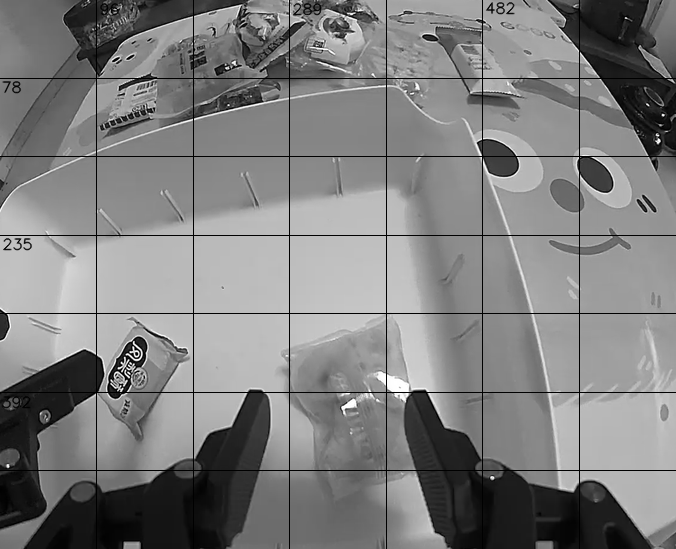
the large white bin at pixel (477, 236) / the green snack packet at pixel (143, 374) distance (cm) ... 20.6
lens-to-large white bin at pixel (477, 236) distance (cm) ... 16.8
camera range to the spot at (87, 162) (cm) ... 18.8
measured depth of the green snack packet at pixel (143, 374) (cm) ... 19.7
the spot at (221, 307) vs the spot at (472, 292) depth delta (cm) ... 4.7
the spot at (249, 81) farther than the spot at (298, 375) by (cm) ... 9.5
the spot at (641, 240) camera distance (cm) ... 23.1
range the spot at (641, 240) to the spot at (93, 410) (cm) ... 44.9
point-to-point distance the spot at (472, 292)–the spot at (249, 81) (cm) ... 25.7
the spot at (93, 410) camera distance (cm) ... 20.3
